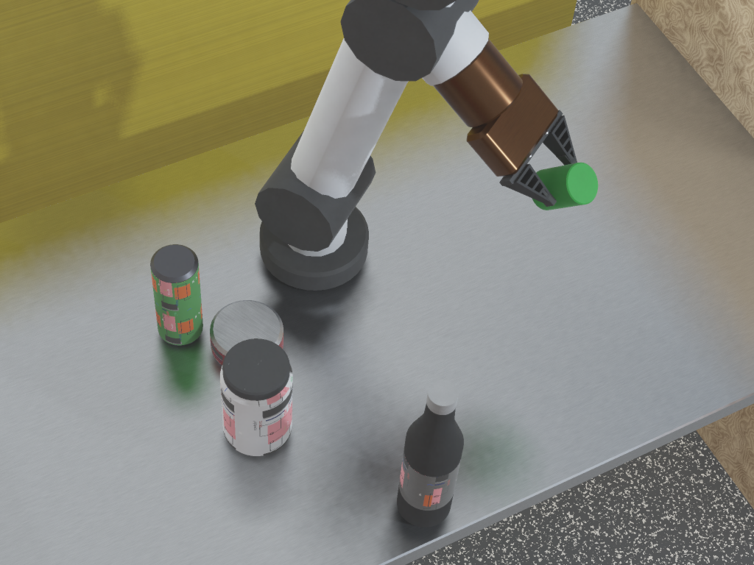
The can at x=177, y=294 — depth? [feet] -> 5.3 ft.
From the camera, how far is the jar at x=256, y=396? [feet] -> 5.0 ft.
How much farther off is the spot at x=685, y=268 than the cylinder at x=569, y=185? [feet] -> 1.1 ft.
